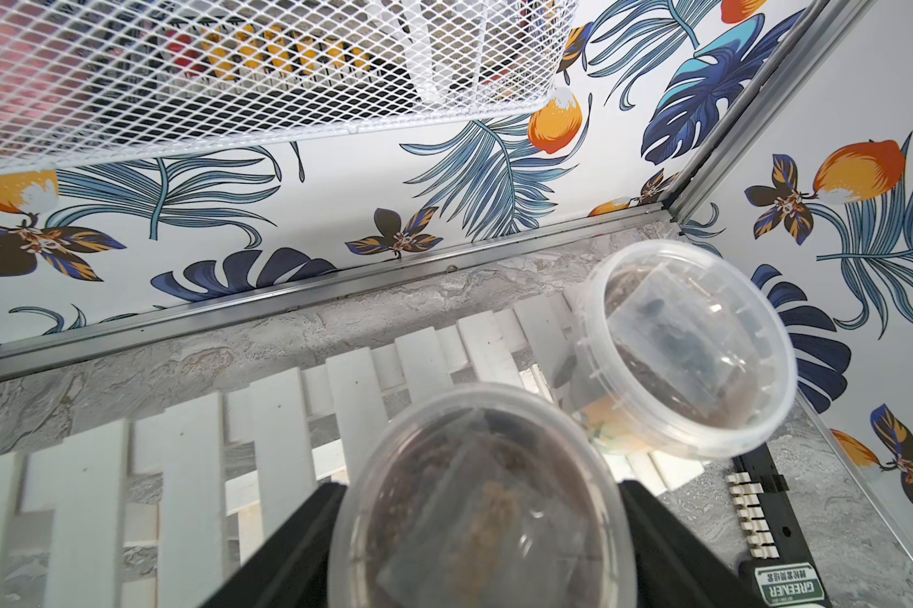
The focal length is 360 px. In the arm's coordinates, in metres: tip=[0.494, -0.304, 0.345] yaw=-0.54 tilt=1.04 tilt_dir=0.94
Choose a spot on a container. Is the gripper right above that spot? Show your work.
Container: at (676, 377)
Where the gripper would land: (434, 533)
Error right in the picture: about 0.060 m
Error up in the picture: about 0.032 m
Picture right, in the arm's axes = (cos(yaw), sin(yaw)) = (cos(-0.54), sin(-0.54)) = (0.858, -0.514)
Picture up, in the arm's axes = (-sin(yaw), cos(yaw)) = (0.514, 0.858)
Move = error right * picture right + error up * picture up = 0.060 * (0.858, -0.514) + 0.032 * (0.514, 0.858) = (0.068, -0.003) m
Goal = tip + move = (0.494, -0.304) + (0.068, -0.003) = (0.562, -0.307) m
Length of the move = sqrt(0.068^2 + (-0.003)^2) = 0.068 m
Lined up (within 0.02 m)? 0.068 >= 0.02, so no
